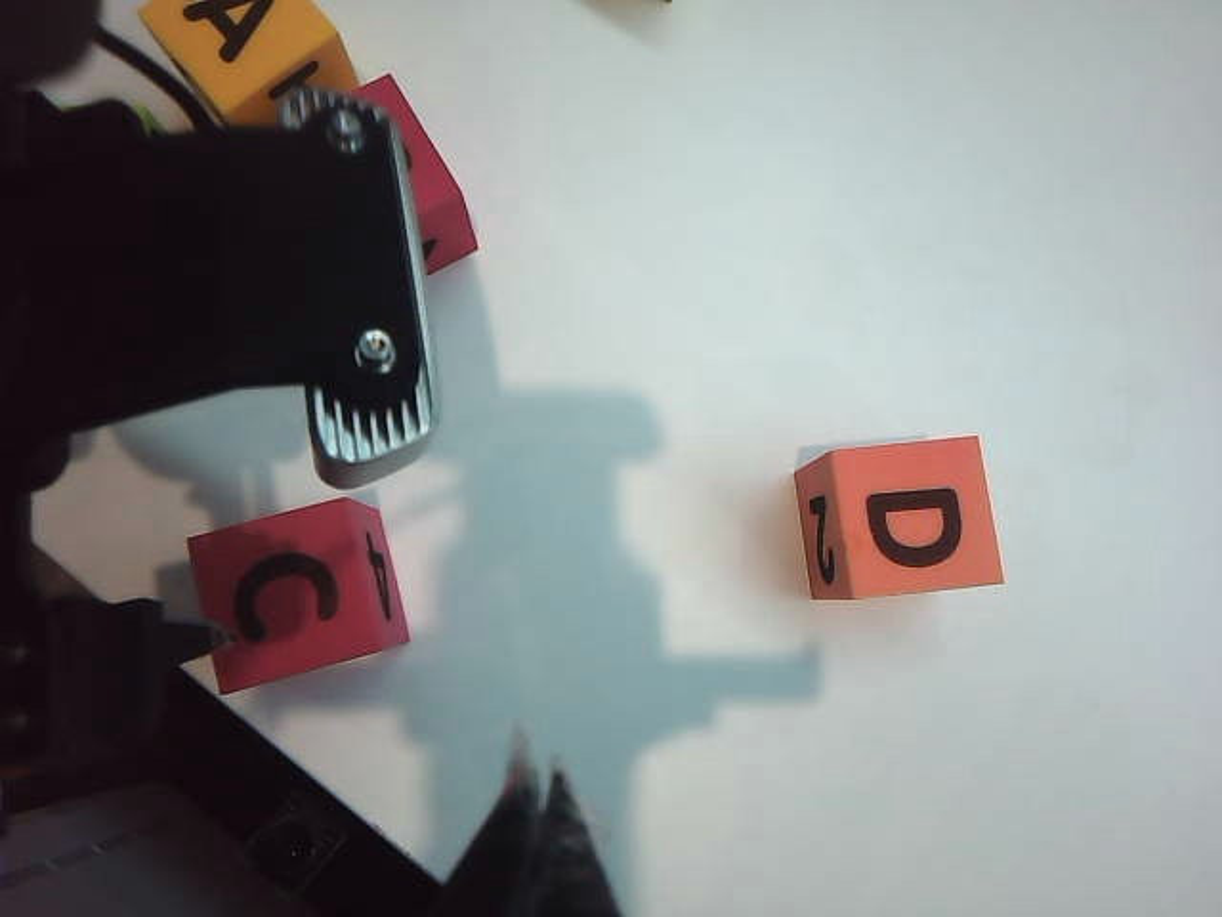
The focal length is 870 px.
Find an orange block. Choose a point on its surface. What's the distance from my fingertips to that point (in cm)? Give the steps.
Where the fingertips would meet: pixel (540, 793), depth: about 9.6 cm
Orange block: pixel (898, 516), depth: about 28.9 cm
Ahead = object depth - fingertip depth = 28.9 - 9.6 = 19.3 cm
Right of the fingertips: about 10.1 cm
Down from the fingertips: about -1.7 cm
Straight-line distance = sqrt(ahead^2 + right^2 + down^2) = sqrt(19.3^2 + 10.1^2 + (-1.7)^2) = 21.8 cm
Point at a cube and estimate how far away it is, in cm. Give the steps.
Position in the image: (298, 583)
Edges: (277, 514), (316, 667)
Size in the image = sqrt((316 - 277)^2 + (667 - 514)^2) = 158 px
Physical size: about 5.0 cm
Distance from the camera = focal length * physical size / size in the image = 870 * 5.0 / 158 = 27.5 cm
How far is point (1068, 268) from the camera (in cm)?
36.1
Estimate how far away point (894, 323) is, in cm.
35.3
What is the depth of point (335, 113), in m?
0.159
